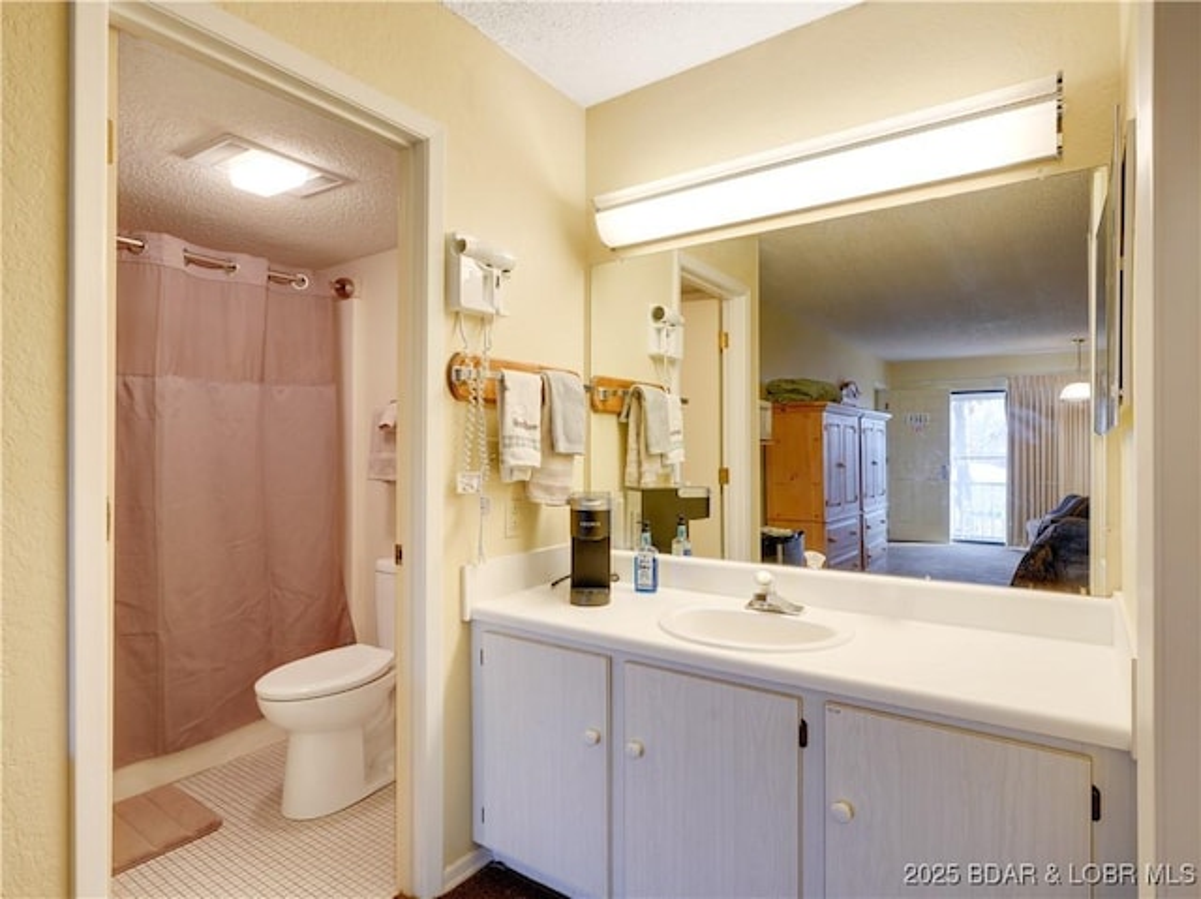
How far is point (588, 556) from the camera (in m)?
1.868
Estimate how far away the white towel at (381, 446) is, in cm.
300.0
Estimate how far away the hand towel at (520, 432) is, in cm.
182.8
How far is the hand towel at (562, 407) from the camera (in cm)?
197.0
